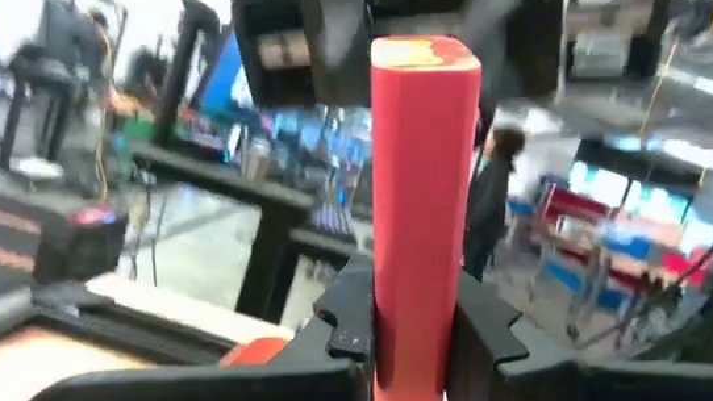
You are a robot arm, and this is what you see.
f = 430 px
| point x=1, y=271 camera range | 2.16 metres |
| point x=62, y=257 z-depth | 1.98 metres |
| range offset point x=36, y=3 behind point x=230, y=191 | 2.68 metres |
| distance from camera to point x=13, y=125 | 3.76 metres |
| point x=674, y=341–point x=543, y=291 distance | 4.29 metres |
| est. distance point x=13, y=125 to point x=230, y=191 | 3.86 metres |
| farther of point x=543, y=291 and point x=674, y=341 | Point x=543, y=291 |
| spatial distance point x=1, y=271 to point x=62, y=257 | 0.47 metres |
